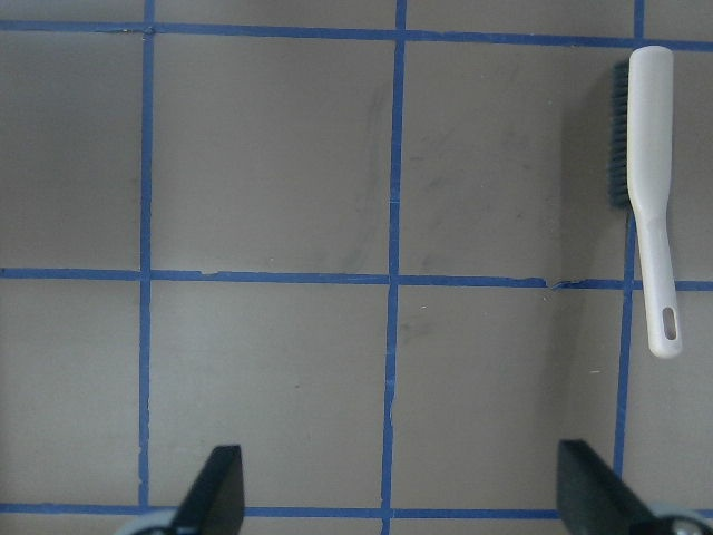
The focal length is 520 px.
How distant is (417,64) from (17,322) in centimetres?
46.2

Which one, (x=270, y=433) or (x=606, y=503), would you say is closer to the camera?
(x=606, y=503)

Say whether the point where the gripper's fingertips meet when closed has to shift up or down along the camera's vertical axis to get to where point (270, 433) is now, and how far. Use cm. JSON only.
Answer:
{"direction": "down", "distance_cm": 10.5}

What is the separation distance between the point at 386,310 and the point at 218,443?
213 mm

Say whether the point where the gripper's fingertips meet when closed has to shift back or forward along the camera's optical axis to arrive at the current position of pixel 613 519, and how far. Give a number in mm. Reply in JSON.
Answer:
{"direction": "back", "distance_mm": 47}

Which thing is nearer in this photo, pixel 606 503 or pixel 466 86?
pixel 606 503

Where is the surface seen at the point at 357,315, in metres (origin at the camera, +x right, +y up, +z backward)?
(-0.001, -0.046, -0.511)

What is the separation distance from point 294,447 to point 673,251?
1.394 feet

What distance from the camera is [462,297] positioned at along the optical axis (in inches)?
20.15

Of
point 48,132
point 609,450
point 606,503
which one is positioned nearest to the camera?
point 606,503

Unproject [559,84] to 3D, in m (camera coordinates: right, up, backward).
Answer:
(0.196, 0.180, -0.501)

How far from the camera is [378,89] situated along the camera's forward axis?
1.633 ft

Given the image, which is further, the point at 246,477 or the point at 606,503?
the point at 246,477

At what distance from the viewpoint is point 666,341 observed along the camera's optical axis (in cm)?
43.1

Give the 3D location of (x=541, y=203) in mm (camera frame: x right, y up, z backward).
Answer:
(181, 65, -508)

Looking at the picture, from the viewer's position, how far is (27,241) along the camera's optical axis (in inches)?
19.62

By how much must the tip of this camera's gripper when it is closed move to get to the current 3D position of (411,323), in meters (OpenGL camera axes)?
(0.041, 0.004, -0.352)

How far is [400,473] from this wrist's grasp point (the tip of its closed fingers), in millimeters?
390

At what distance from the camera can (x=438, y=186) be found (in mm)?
505

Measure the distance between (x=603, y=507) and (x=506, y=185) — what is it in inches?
16.56

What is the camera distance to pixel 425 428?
519 mm

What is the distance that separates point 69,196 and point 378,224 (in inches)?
11.75

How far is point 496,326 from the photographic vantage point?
1.688ft

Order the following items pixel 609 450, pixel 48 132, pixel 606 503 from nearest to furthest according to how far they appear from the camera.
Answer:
pixel 606 503
pixel 48 132
pixel 609 450

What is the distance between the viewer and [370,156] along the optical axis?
50.2 centimetres

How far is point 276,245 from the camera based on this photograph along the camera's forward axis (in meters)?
0.505

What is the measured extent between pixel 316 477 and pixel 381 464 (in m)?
0.066
